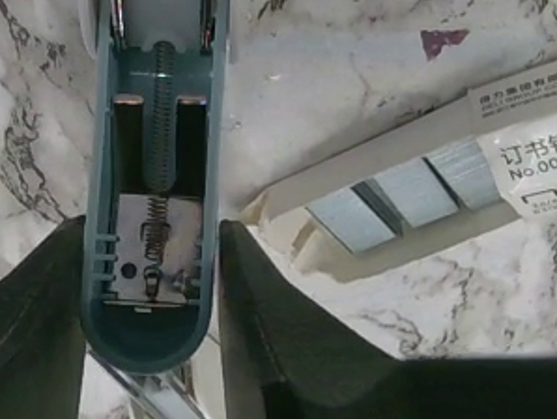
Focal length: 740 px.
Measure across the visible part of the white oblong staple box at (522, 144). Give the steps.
True size ≈ 3.0 cm
Endpoints: (501, 81), (546, 215)
Size in pixels = sqrt((546 - 501)^2 + (215 - 81)^2) = 141 px
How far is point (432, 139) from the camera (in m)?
0.156
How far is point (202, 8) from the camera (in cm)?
12.7
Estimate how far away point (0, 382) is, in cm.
8.2
